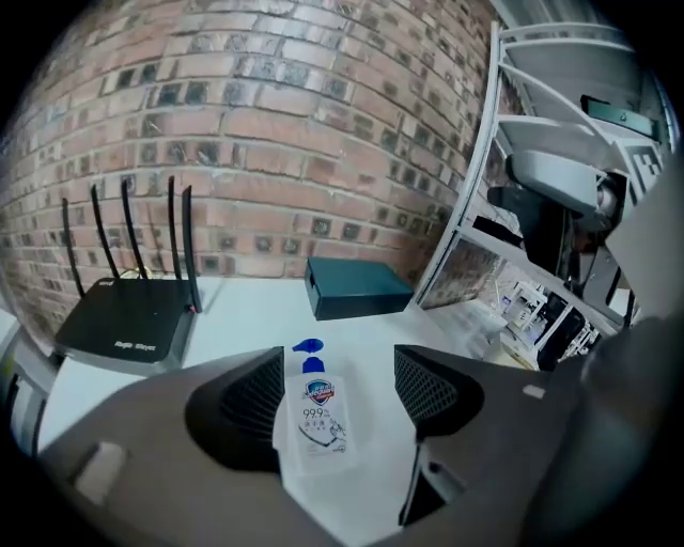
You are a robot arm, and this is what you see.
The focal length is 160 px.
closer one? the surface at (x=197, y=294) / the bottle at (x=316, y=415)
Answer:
The bottle at (x=316, y=415).
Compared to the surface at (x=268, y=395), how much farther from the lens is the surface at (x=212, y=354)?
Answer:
11.8 cm.
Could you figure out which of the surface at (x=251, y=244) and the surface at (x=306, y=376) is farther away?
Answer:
The surface at (x=251, y=244).
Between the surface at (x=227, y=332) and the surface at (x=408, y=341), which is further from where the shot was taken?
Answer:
The surface at (x=408, y=341).
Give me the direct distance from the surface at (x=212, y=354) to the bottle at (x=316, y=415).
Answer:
17.3 cm.
